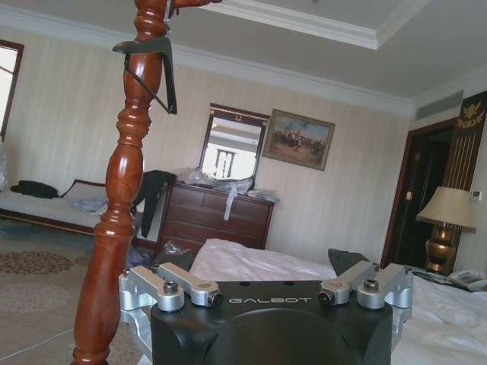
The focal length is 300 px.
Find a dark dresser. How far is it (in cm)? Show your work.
Pixel: (195, 208)
Edge pixels: (164, 216), (266, 236)
Apparent span = √((266 − 164)² + (236 − 216)²) = 104 px
Physical span ≈ 113.0 cm
Depth = focal length × physical span / apparent span = 300 × 113.0 / 104 = 326.0 cm
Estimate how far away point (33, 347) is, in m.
1.45
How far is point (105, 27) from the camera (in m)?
3.59
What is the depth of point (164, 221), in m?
3.24
